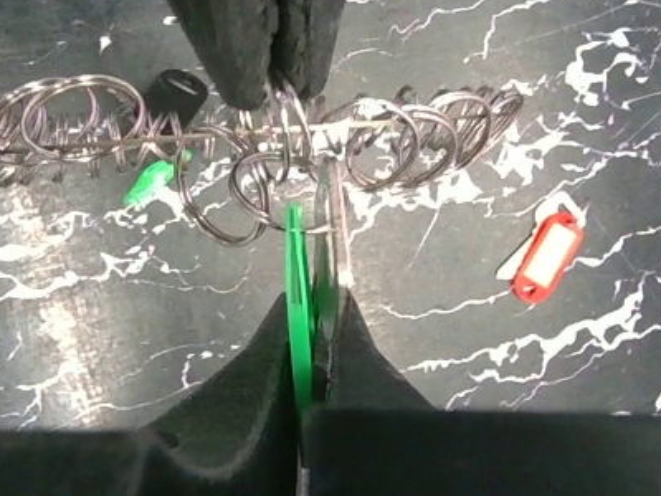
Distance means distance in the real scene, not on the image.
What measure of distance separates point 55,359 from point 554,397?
0.807 feet

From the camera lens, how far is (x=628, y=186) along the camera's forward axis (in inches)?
14.35

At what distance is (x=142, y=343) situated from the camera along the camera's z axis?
0.329 m

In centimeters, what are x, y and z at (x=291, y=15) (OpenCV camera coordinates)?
(-0.5, -3.2, 9.9)

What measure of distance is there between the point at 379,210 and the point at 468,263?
53 millimetres

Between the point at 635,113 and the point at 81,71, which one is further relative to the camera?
the point at 635,113

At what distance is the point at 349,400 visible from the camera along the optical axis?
3.51 inches

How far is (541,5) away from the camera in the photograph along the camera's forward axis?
1.121 ft

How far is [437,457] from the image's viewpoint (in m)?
0.034

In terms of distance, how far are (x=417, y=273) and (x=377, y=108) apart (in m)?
0.082

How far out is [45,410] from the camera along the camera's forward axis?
12.79 inches

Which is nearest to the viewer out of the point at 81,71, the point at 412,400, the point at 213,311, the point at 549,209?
the point at 412,400

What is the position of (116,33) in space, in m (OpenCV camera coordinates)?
(-0.092, -0.092, 0.307)

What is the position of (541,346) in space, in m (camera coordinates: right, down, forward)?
(0.109, 0.051, 0.368)

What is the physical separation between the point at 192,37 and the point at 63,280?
0.244 metres

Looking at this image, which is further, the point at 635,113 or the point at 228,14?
the point at 635,113

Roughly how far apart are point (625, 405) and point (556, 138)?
0.150m

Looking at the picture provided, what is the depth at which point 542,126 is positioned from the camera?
0.351 meters

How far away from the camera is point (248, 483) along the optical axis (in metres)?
0.060

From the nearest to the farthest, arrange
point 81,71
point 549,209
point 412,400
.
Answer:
point 412,400 < point 81,71 < point 549,209

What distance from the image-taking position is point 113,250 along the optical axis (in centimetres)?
32.0

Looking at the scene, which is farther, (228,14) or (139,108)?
(139,108)

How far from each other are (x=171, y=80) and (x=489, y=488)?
0.995ft
